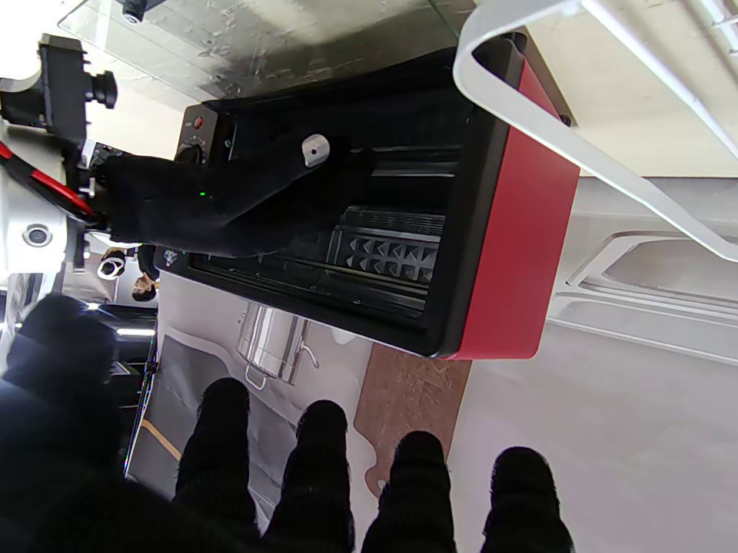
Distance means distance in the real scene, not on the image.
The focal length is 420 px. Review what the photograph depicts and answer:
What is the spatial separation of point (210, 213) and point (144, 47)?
9.48 inches

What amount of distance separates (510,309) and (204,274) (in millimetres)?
242

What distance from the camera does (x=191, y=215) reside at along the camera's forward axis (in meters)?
0.207

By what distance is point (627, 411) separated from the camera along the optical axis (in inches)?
17.49

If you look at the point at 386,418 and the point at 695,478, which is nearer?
the point at 695,478

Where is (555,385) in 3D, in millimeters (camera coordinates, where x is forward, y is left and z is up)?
(487, -205, -121)

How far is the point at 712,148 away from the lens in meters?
0.350

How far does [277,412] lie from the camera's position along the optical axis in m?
0.717

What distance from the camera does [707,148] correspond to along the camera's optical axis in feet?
1.151

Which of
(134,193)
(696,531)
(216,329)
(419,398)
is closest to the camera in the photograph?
(134,193)

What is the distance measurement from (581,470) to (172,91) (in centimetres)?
58.5

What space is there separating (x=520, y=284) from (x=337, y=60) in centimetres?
20.8

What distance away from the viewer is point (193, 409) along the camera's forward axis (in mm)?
930

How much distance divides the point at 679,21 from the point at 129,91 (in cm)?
48.3

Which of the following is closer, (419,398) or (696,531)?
(696,531)

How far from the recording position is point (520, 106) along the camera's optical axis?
13.9cm

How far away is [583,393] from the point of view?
0.470 metres

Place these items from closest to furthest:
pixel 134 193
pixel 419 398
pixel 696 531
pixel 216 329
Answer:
pixel 134 193 < pixel 696 531 < pixel 419 398 < pixel 216 329

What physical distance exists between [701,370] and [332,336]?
0.441m

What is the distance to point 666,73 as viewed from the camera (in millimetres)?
185

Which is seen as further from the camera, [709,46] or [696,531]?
[696,531]

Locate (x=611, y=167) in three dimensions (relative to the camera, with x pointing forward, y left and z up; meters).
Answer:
(0.180, -0.097, 0.043)

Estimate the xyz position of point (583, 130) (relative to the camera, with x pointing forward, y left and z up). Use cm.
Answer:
(35.4, -16.8, 11.5)
